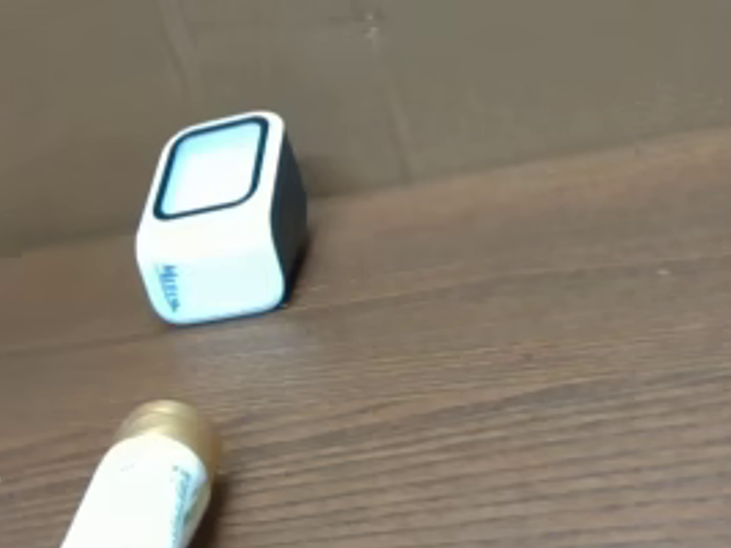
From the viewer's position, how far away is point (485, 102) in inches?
24.91

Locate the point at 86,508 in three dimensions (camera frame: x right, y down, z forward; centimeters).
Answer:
(-11.3, 9.4, 36.5)

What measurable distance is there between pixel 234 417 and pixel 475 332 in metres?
0.132

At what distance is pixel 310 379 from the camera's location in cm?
47.3

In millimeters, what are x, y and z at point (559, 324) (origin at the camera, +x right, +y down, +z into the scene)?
(98, 25, 451)

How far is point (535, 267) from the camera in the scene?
0.507 metres

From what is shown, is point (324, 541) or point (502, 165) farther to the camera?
point (502, 165)

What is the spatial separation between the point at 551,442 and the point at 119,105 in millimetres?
472

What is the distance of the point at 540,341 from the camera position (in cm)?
44.4

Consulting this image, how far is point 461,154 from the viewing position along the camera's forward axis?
0.658m

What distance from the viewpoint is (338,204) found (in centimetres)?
67.1

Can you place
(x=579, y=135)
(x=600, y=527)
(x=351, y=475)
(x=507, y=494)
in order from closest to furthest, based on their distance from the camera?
(x=600, y=527) → (x=507, y=494) → (x=351, y=475) → (x=579, y=135)

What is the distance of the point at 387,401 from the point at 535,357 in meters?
0.075

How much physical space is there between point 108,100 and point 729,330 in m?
0.503

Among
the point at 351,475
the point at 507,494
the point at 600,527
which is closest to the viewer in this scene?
the point at 600,527

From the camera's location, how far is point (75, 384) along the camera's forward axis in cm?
54.1

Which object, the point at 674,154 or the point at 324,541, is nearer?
the point at 324,541

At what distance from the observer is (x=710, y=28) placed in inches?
22.50

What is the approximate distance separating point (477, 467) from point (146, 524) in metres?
0.136

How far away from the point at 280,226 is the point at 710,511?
31.2 cm

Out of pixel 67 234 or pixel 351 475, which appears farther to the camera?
pixel 67 234

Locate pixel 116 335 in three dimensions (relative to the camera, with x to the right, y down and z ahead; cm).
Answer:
(-16.2, 3.9, 58.1)

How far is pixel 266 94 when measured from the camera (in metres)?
0.668
